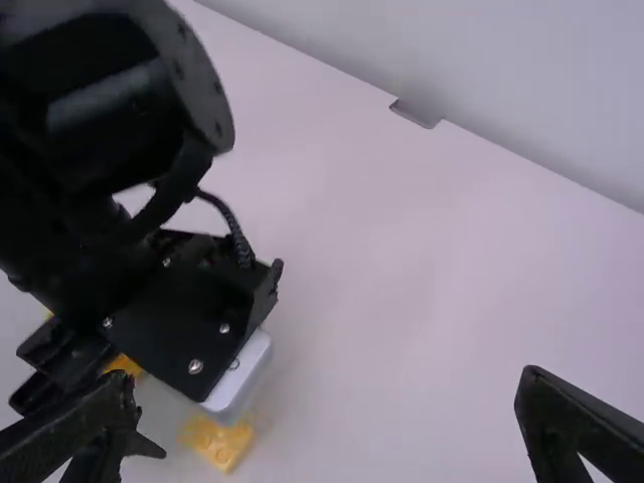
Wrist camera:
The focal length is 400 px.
How far left/right must the TCP travel to sit in line with the yellow brick at (218,443)? Tell me briefly.
=> 7.5 cm to the left.
How far must the jaws travel forward to reach the level of the yellow brick at (218,443)? Tell me briefly.
=> It's 11.7 cm.
In the wrist cam, what up/down offset separates the end effector's pointing axis from the yellow brick at (218,443)? Tell me briefly.
=> It's 17.2 cm down.
